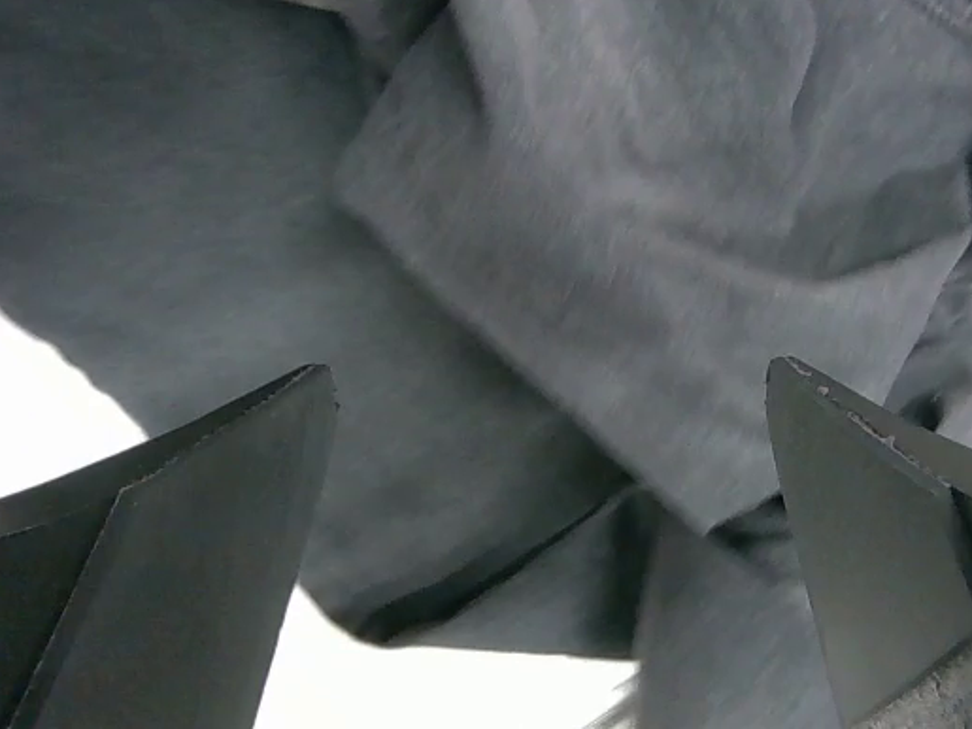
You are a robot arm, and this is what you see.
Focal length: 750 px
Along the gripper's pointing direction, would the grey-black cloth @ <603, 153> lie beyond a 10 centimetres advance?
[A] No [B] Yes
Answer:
[A] No
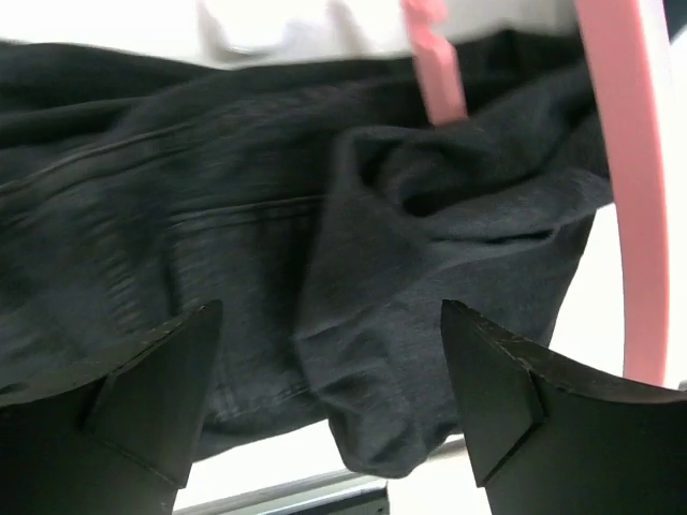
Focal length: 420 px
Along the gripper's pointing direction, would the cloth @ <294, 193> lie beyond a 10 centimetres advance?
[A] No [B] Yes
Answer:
[A] No
